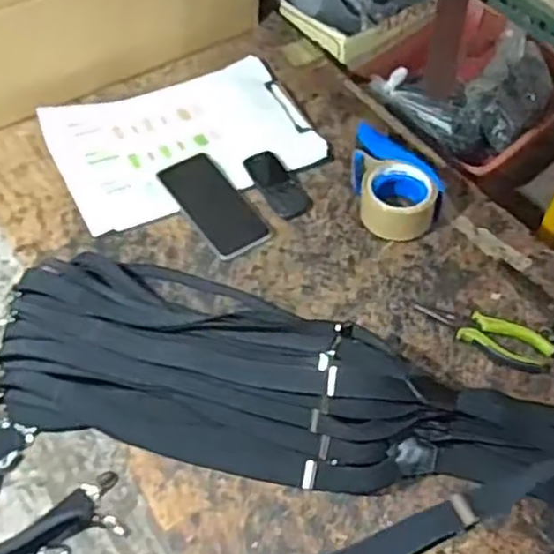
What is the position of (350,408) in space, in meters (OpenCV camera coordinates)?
(0.070, 0.125, 0.639)

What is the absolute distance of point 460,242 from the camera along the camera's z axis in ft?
2.801

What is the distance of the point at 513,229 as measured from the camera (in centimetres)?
86.8

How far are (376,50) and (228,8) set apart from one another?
0.817 ft

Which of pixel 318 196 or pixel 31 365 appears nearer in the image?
pixel 31 365

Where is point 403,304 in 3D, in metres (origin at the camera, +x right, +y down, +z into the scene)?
(0.151, 0.033, 0.806)

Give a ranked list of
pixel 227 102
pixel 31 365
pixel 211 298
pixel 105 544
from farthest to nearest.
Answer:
pixel 227 102 → pixel 211 298 → pixel 31 365 → pixel 105 544

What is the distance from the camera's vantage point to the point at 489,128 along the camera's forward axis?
109.5 cm

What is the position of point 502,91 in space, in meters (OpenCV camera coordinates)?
(0.364, -0.298, 1.102)

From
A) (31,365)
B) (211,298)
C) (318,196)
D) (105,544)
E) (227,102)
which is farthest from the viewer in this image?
(227,102)

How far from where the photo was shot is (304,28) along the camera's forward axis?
1143 millimetres

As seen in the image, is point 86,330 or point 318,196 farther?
point 318,196

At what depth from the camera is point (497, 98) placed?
1.098 m

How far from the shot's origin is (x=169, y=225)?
0.887 metres

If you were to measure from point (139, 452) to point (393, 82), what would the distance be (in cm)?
71.4

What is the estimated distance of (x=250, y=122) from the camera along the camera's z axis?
988 millimetres

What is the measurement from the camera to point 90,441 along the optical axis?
27.93 inches

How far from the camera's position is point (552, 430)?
660 mm

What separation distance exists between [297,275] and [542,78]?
2.043ft

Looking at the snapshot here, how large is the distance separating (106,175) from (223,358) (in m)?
0.339

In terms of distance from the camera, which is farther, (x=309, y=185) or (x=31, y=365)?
(x=309, y=185)

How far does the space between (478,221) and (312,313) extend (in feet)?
0.861

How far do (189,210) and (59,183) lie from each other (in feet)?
0.563
